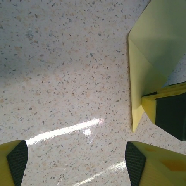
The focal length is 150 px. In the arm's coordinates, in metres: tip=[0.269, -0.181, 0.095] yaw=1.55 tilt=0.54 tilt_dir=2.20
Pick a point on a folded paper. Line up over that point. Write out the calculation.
Folded paper: at (159, 43)
Where the gripper would land: (43, 112)
Offset right in the image ≈ 0.175 m
Offset up in the image ≈ 0.086 m
Image right, in the arm's axes = (cos(yaw), sin(yaw)) = (cos(1.55), sin(1.55)) = (0.021, 1.000)
Image up, in the arm's axes = (-sin(yaw), cos(yaw)) = (-1.000, 0.021)
Move = offset right · image right + offset up · image up = 0.175 · (0.021, 1.000) + 0.086 · (-1.000, 0.021) = (-0.082, 0.177) m
Target = tip + move = (0.269, -0.181) + (-0.082, 0.177) = (0.187, -0.004) m
Length of the move = √((-0.082)² + 0.177²) = 0.195 m
Lined up before moving (within 0.02 m)? 0.195 ≥ 0.02, so no
